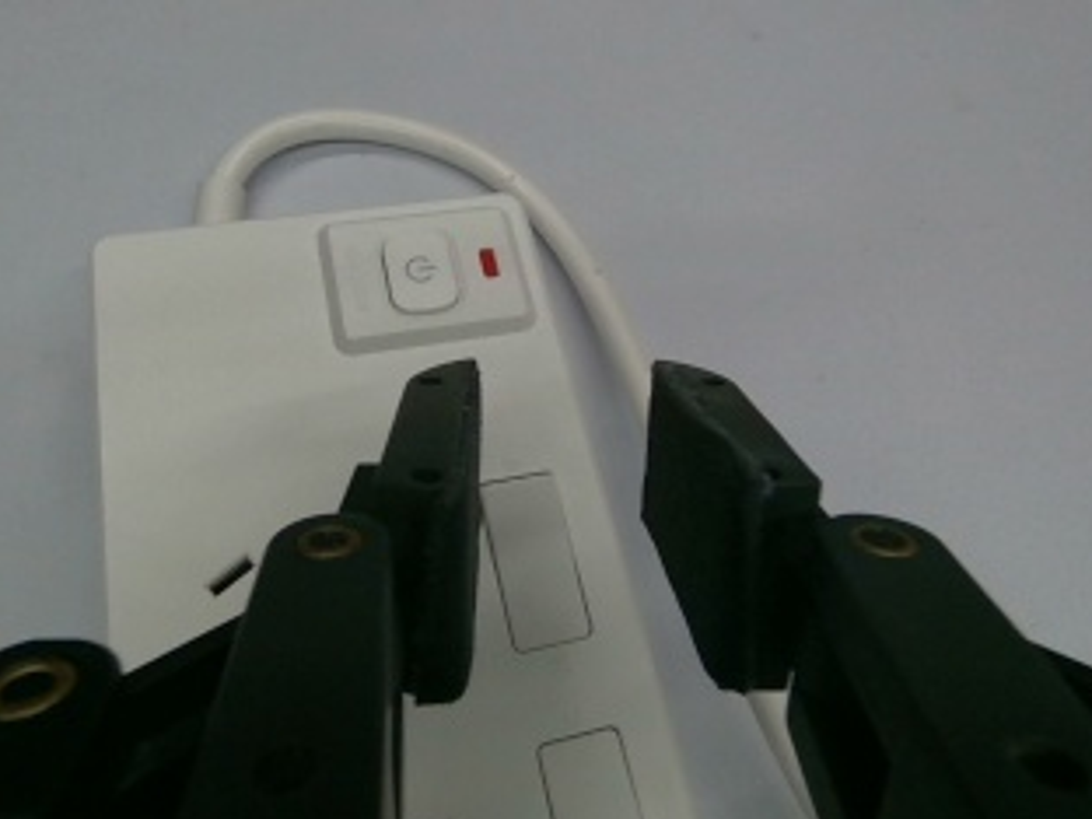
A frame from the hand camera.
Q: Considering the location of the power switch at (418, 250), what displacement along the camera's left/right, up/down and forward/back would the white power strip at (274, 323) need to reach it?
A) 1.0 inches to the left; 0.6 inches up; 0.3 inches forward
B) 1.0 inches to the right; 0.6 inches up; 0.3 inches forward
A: B)
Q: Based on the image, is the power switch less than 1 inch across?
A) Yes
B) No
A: A)
